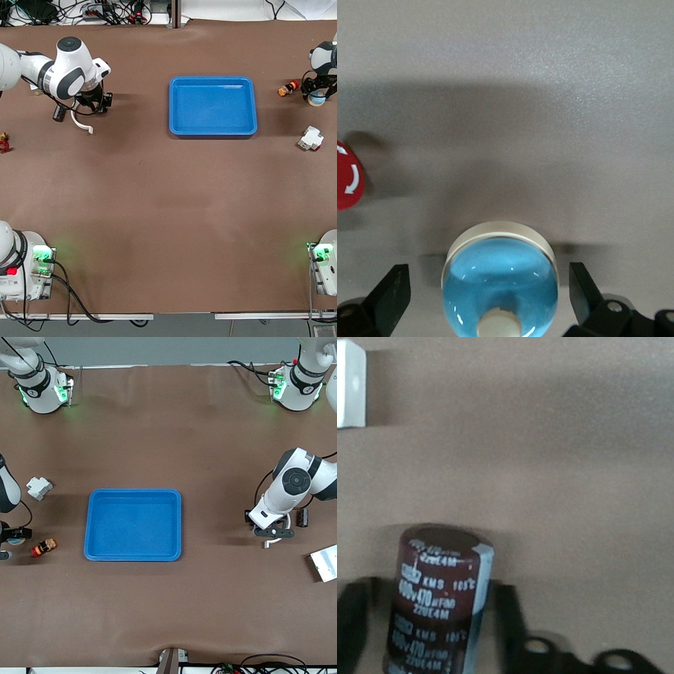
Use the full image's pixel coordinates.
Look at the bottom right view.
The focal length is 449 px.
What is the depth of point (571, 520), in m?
0.156
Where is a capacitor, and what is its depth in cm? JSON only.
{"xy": [437, 606], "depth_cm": 13.0}
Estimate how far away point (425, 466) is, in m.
0.153
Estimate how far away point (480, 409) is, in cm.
15.1
